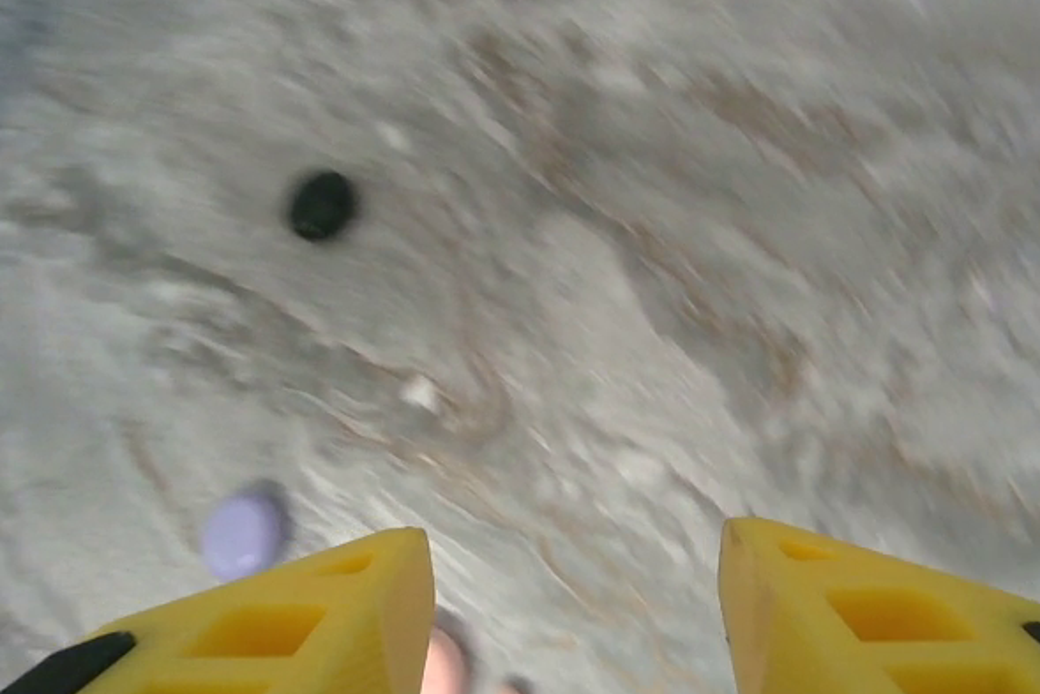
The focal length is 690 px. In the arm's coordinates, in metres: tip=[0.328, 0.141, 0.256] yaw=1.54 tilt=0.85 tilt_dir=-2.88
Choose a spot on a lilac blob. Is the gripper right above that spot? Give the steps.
Lilac blob: pixel (242, 530)
Where the gripper would land: (746, 553)
Offset right in the image ~ -0.271 m
Offset up in the image ~ 0.017 m
Image right, in the arm's axes = (cos(yaw), sin(yaw)) = (cos(1.54), sin(1.54)) = (0.031, 1.000)
Image up, in the arm's axes = (-sin(yaw), cos(yaw)) = (-1.000, 0.031)
Move = offset right * image right + offset up * image up = -0.271 * (0.031, 1.000) + 0.017 * (-1.000, 0.031) = (-0.025, -0.270) m
Goal = tip + move = (0.328, 0.141) + (-0.025, -0.270) = (0.303, -0.129) m
Length of the move = sqrt((-0.025)**2 + (-0.270)**2) = 0.271 m
Lined up (within 0.02 m)? 0.271 >= 0.02, so no
